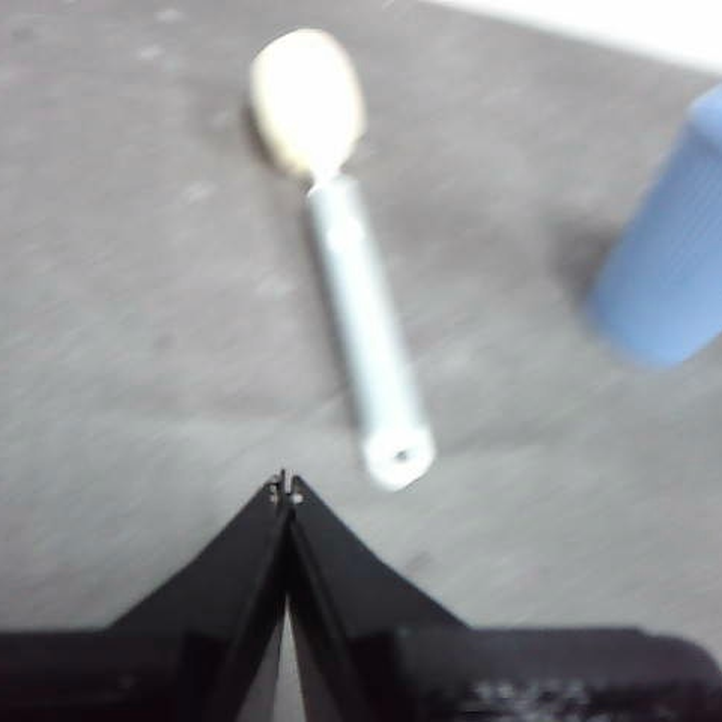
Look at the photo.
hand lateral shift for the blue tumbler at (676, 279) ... 7 in to the right
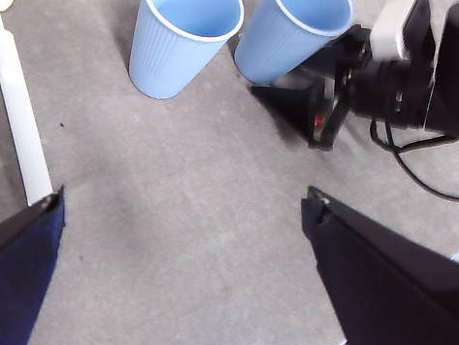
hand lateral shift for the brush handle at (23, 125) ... 5 in to the left
